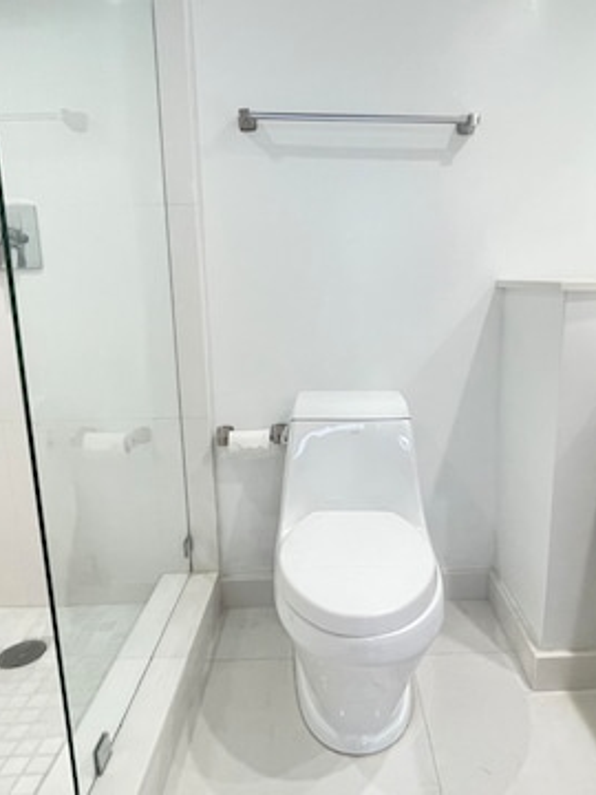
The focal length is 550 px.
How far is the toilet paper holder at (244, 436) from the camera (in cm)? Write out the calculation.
Opposite edges: (214, 438), (287, 434)
Actual size: about 22.8 cm
Size in pixels = sqrt((287 - 214)^2 + (438 - 434)^2) = 73 px
Distance = focal length * actual size / size in pixels = 550 * 22.8 / 73 = 171.8 cm
